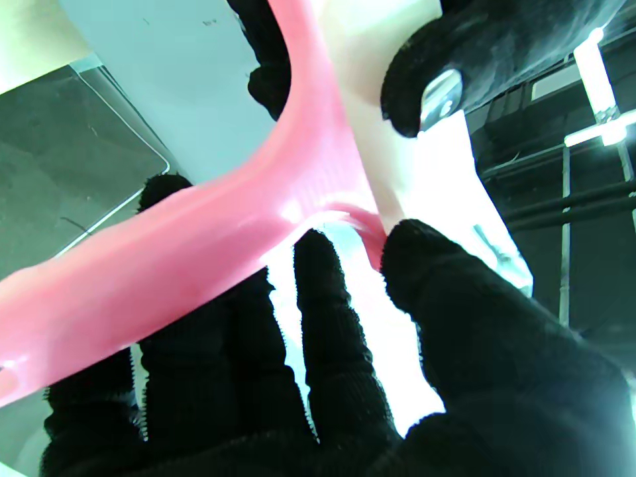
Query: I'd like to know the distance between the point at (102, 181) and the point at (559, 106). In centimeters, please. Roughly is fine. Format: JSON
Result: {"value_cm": 434}
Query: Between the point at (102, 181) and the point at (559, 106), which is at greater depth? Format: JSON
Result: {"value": "point at (559, 106)"}
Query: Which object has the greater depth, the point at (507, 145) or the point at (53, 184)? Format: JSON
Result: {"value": "point at (507, 145)"}
